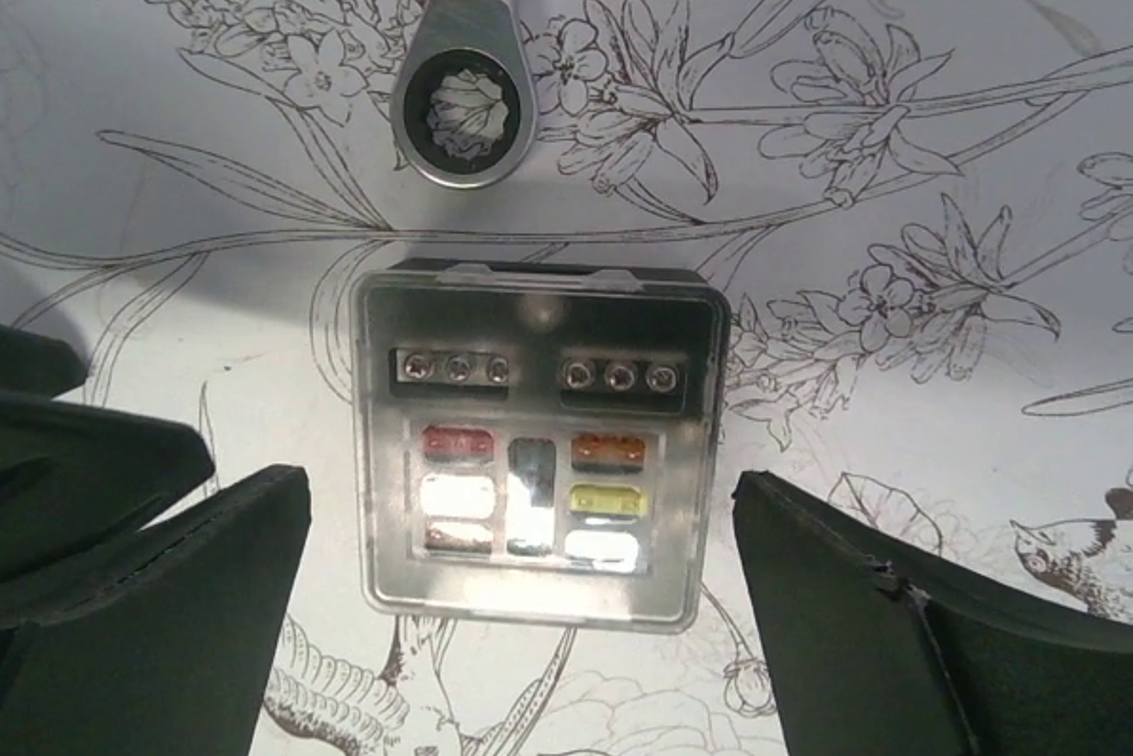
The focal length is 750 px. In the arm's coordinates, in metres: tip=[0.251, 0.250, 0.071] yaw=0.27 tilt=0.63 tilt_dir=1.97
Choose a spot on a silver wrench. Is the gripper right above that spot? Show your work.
Silver wrench: pixel (464, 113)
Spot straight below the gripper: (518, 446)
Error right in the image ≈ -0.017 m
Error up in the image ≈ 0.076 m
Image right, in the arm's axes = (cos(yaw), sin(yaw)) = (cos(0.27), sin(0.27)) = (0.964, 0.267)
Image up, in the arm's axes = (-sin(yaw), cos(yaw)) = (-0.267, 0.964)
Move = error right * image right + error up * image up = -0.017 * (0.964, 0.267) + 0.076 * (-0.267, 0.964) = (-0.037, 0.069) m
Goal = tip + move = (0.251, 0.250) + (-0.037, 0.069) = (0.214, 0.319) m
Distance to move = sqrt((-0.037)^2 + 0.069^2) = 0.078 m
Lined up (within 0.02 m)? 0.078 >= 0.02, so no
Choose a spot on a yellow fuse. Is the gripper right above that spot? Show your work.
Yellow fuse: pixel (591, 498)
Spot straight below the gripper: (518, 446)
Error right in the image ≈ 0.017 m
Error up in the image ≈ -0.013 m
Image right, in the arm's axes = (cos(yaw), sin(yaw)) = (cos(0.27), sin(0.27)) = (0.964, 0.267)
Image up, in the arm's axes = (-sin(yaw), cos(yaw)) = (-0.267, 0.964)
Move = error right * image right + error up * image up = 0.017 * (0.964, 0.267) + (-0.013) * (-0.267, 0.964) = (0.020, -0.008) m
Goal = tip + move = (0.251, 0.250) + (0.020, -0.008) = (0.271, 0.242) m
Distance to move = sqrt(0.020^2 + (-0.008)^2) = 0.022 m
Lined up (within 0.02 m)? 0.022 >= 0.02, so no
